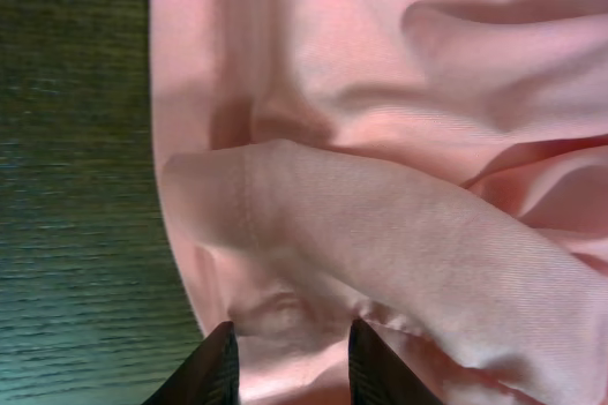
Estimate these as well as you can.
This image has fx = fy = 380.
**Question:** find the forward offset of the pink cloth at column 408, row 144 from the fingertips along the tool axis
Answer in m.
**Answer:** 0.023 meters

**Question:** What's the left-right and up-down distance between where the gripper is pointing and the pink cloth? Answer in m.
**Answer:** right by 0.030 meters, then up by 0.045 meters

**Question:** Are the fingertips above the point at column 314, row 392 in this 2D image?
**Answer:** yes

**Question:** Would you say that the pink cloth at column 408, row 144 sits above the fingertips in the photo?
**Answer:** yes

